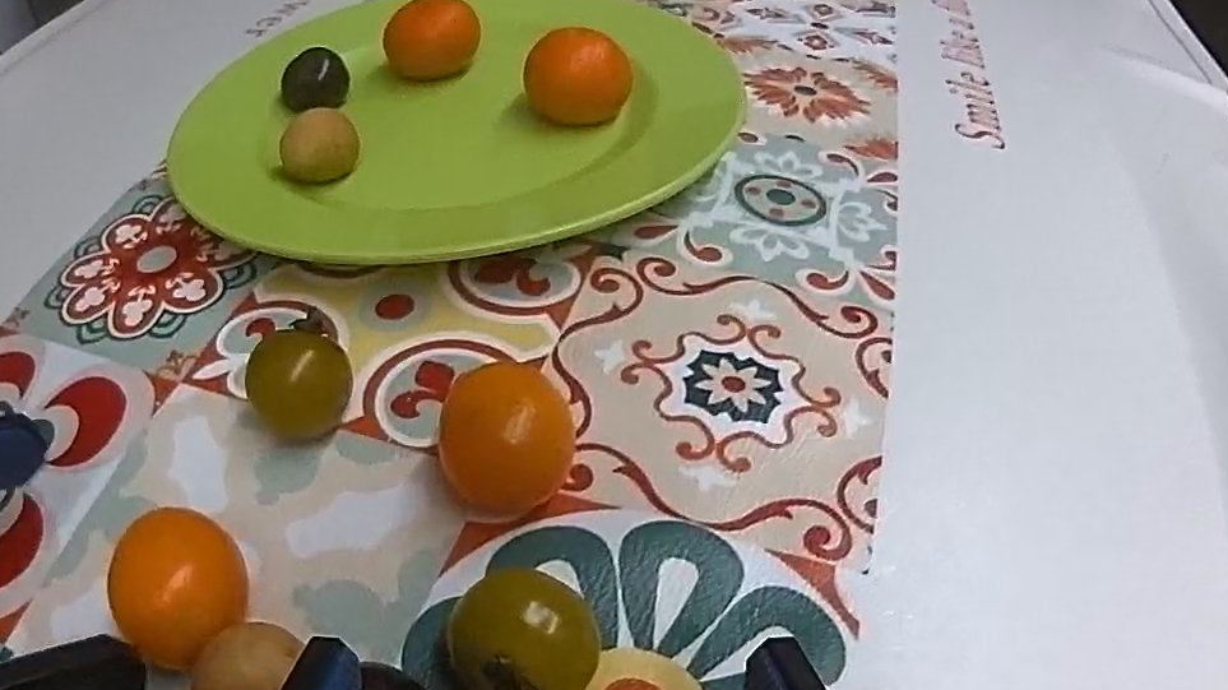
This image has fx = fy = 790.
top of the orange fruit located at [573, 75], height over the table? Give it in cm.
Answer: about 3.7 cm
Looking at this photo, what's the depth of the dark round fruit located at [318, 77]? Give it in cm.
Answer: about 28.1 cm
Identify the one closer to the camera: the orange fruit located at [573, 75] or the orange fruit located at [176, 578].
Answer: the orange fruit located at [176, 578]
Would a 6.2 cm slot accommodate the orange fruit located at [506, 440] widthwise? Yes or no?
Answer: yes
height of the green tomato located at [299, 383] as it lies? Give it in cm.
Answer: about 2.5 cm
